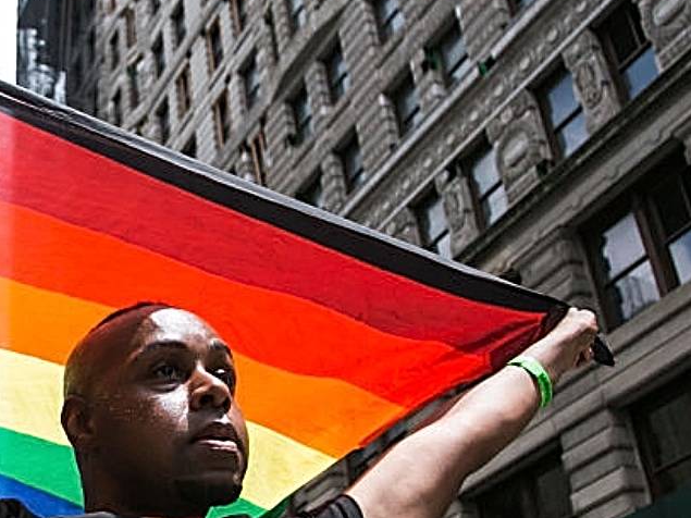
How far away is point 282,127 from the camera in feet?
99.6

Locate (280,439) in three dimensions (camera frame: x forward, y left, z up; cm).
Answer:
(412, 22, -62)

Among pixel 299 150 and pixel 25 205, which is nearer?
pixel 25 205

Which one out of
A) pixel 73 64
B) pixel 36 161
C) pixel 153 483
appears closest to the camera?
pixel 153 483

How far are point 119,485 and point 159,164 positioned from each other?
1820 millimetres

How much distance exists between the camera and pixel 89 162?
3744mm

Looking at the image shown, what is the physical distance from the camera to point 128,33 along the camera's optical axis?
143 feet

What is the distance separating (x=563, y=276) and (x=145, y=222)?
16615 millimetres

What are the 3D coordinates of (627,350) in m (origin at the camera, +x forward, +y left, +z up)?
(18.56, -4.08, -1.38)

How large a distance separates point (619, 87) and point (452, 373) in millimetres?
16691

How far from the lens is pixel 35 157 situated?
3724 millimetres

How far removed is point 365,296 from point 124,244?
2.86 ft

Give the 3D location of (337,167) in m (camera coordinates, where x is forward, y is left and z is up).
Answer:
(27.57, 0.21, 2.07)

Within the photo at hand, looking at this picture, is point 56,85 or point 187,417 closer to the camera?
point 187,417

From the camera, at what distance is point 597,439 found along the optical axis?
61.5ft

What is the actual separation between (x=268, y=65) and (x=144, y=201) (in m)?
28.5

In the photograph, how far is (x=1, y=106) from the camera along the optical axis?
11.9 ft

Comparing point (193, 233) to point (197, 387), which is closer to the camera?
point (197, 387)

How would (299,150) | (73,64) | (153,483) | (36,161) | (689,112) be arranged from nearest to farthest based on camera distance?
(153,483) → (36,161) → (689,112) → (299,150) → (73,64)

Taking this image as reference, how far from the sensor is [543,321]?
166 inches

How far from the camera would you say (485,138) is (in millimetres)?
22855

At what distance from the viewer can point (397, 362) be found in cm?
429

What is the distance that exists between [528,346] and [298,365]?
77 cm
